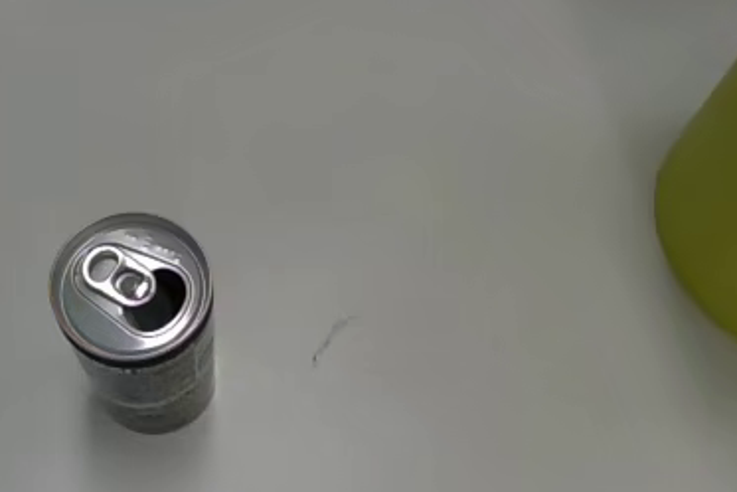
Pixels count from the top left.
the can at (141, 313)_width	2 inches
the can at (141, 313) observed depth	10 inches
